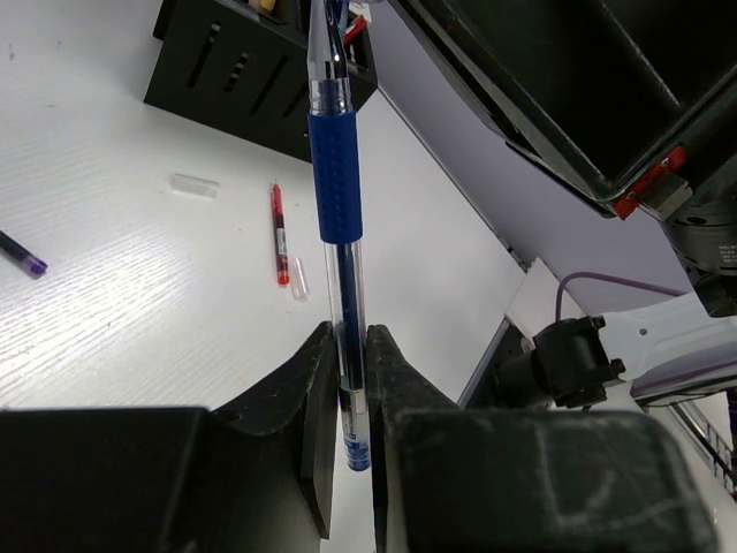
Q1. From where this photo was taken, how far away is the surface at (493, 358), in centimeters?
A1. Approx. 55.9 centimeters

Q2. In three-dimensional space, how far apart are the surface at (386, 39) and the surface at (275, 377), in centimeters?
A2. Approx. 74.3 centimeters

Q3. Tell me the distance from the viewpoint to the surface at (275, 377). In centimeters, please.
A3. Approx. 9.7 centimeters

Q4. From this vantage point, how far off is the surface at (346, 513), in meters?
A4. Approx. 0.363 meters

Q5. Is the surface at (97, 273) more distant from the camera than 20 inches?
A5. No

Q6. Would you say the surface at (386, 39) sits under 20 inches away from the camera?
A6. No

